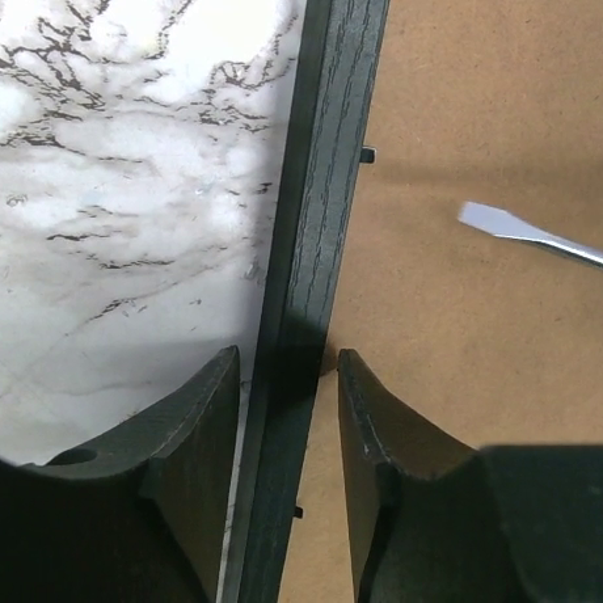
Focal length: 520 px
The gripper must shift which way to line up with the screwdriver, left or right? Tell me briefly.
The answer is right.
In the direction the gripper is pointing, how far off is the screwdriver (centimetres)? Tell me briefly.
It's 3.8 centimeters.
